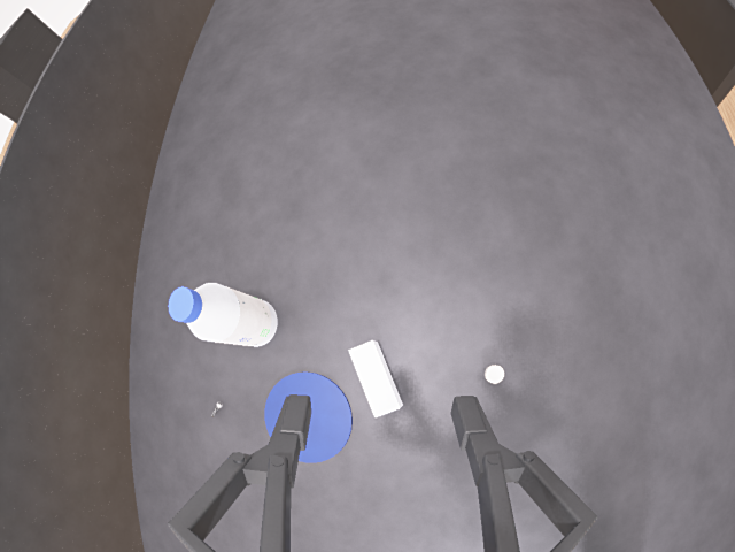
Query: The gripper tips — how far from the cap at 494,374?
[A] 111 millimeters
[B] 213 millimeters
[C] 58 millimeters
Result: [B] 213 millimeters
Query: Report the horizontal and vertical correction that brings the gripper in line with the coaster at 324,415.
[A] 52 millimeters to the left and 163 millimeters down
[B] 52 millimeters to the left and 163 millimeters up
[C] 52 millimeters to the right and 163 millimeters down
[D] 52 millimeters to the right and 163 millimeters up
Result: [A] 52 millimeters to the left and 163 millimeters down
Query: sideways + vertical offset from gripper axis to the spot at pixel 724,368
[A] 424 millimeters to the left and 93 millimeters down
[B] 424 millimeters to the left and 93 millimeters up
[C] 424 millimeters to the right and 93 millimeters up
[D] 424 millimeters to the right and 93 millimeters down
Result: [D] 424 millimeters to the right and 93 millimeters down
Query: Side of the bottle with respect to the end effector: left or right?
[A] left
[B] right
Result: [A] left
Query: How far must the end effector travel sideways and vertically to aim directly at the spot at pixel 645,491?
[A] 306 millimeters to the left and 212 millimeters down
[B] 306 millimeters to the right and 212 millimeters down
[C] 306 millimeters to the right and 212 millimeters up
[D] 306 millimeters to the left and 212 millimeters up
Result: [B] 306 millimeters to the right and 212 millimeters down
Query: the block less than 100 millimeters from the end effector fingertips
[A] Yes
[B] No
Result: [B] No
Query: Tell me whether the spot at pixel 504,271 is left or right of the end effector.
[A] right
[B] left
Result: [A] right
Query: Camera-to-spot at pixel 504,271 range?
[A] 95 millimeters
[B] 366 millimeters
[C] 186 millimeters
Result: [B] 366 millimeters
